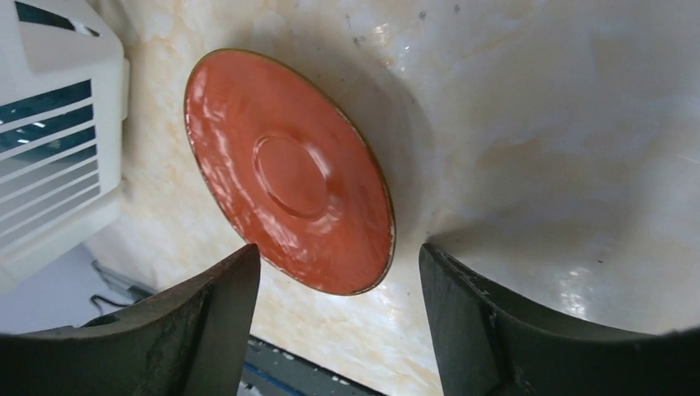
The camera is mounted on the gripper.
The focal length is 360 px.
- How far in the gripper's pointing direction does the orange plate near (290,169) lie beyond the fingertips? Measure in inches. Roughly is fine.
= 1
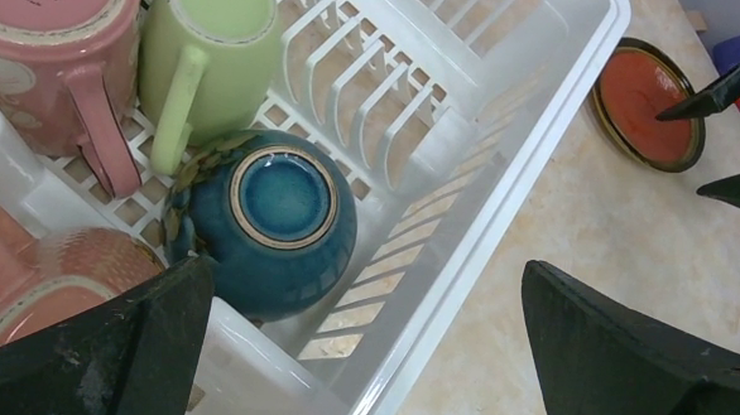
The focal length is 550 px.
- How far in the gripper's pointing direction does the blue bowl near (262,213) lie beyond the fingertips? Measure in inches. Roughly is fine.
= 4
